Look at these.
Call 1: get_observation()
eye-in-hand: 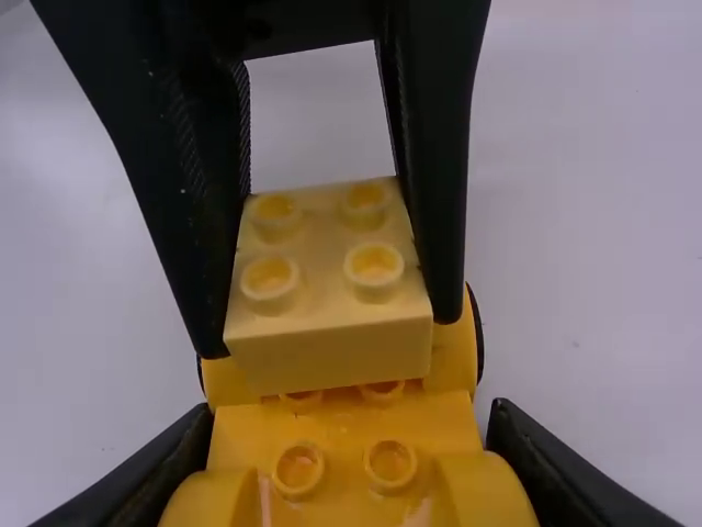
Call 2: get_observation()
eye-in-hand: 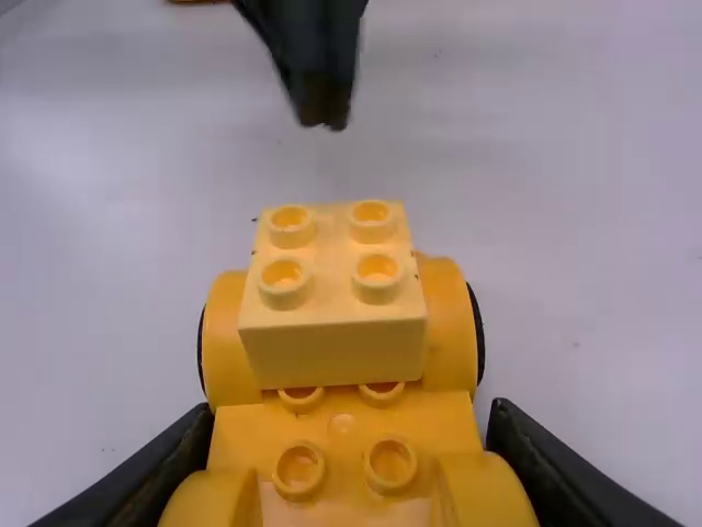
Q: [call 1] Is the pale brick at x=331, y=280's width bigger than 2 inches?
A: no
